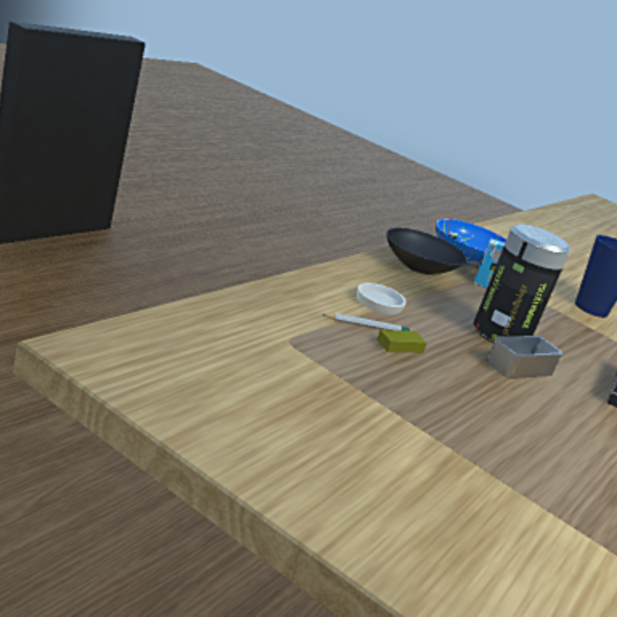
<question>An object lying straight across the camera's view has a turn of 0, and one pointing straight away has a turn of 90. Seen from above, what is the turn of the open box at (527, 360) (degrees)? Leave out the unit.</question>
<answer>30</answer>
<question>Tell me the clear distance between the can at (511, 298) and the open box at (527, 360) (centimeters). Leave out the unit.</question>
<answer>1.1</answer>
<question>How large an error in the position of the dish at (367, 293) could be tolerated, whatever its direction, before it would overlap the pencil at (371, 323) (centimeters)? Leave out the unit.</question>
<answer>3.5</answer>
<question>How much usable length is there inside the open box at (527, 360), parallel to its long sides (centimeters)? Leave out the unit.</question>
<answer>6.6</answer>
